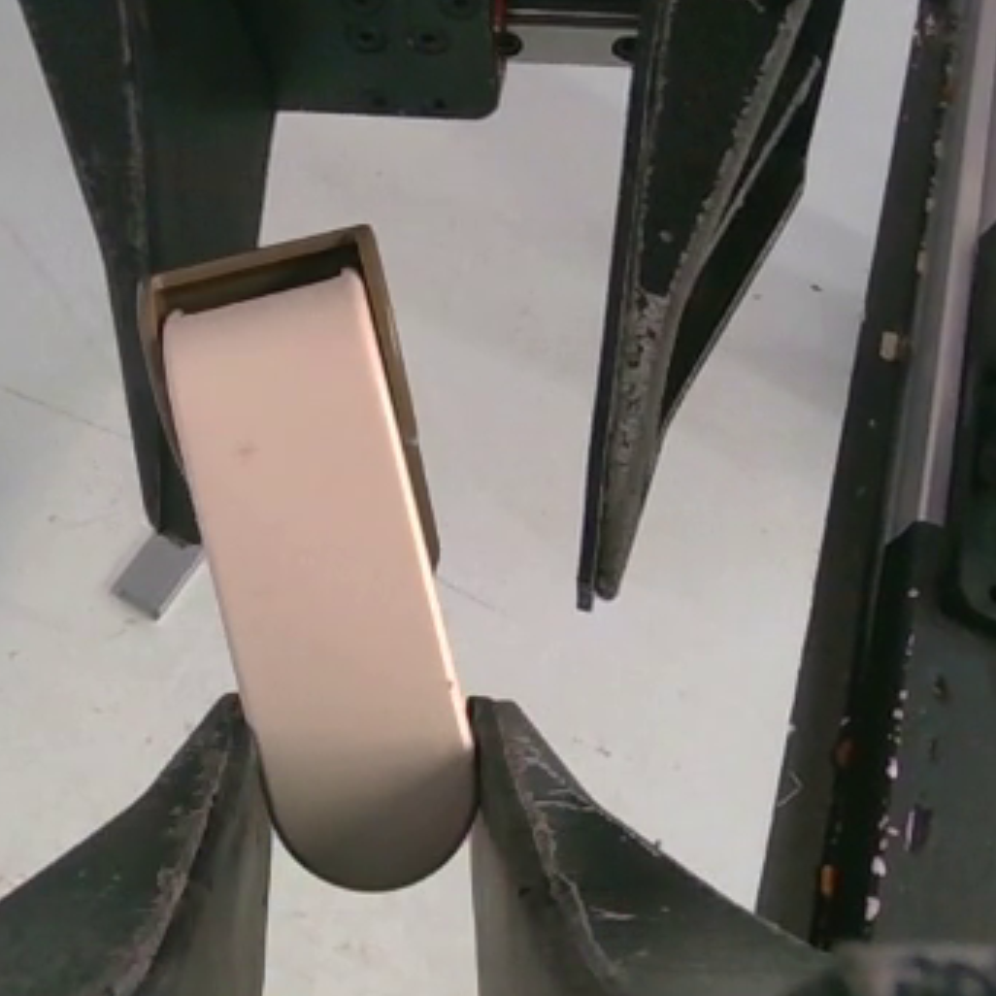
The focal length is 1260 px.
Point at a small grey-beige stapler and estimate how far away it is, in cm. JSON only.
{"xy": [310, 540], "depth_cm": 12.5}
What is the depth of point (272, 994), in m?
0.31
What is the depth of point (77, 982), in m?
0.07
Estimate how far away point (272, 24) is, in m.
0.19
